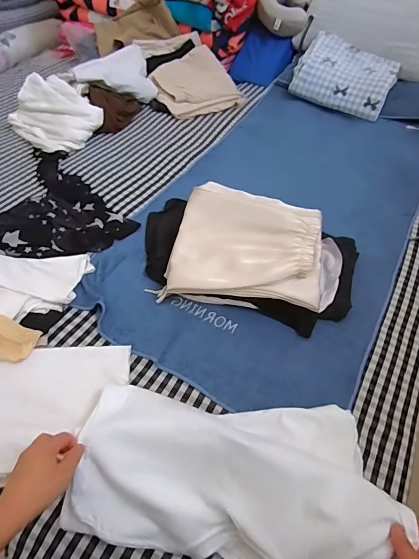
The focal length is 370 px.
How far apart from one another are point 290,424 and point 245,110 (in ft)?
3.997

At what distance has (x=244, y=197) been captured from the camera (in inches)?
35.14

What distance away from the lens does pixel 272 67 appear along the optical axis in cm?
159.1

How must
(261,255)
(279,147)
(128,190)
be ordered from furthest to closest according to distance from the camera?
(279,147)
(128,190)
(261,255)

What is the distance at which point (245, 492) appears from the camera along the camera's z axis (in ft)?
1.669

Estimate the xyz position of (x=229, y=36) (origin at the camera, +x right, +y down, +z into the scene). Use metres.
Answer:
(0.085, -1.031, 1.561)

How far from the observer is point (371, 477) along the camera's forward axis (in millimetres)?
610

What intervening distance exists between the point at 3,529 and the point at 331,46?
178.1cm

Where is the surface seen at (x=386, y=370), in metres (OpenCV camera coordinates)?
(0.354, 0.183, 0.736)

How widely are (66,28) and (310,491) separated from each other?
2012 mm

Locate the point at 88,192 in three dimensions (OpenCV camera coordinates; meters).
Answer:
(-0.336, -0.240, 1.015)

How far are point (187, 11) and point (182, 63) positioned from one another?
255mm

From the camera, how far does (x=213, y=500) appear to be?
20.13 inches

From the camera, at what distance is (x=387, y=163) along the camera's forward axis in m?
1.271

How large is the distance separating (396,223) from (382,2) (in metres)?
1.033

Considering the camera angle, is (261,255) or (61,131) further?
(61,131)

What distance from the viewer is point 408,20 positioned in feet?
4.665

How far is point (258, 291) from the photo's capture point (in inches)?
30.28

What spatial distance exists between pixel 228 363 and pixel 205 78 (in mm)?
1240

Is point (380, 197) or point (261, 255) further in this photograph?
point (380, 197)

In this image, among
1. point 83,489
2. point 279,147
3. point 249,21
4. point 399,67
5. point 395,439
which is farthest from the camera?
point 249,21

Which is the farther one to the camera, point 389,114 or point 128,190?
point 389,114

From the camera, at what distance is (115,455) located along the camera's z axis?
526mm
